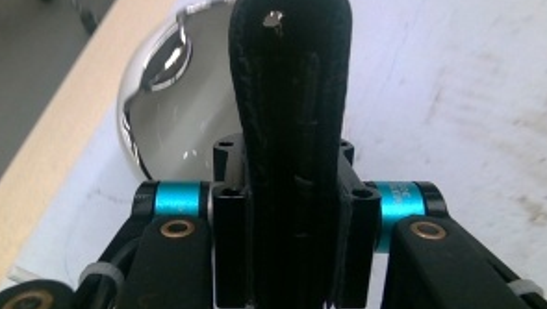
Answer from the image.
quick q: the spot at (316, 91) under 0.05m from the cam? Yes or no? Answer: No.
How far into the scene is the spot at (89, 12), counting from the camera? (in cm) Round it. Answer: Around 121cm.
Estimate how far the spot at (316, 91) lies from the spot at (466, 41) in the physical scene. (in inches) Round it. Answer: Around 12in.
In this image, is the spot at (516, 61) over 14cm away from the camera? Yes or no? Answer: Yes.
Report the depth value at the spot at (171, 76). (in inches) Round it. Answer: Around 8in.
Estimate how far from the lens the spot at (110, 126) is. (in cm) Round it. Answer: Around 34cm.
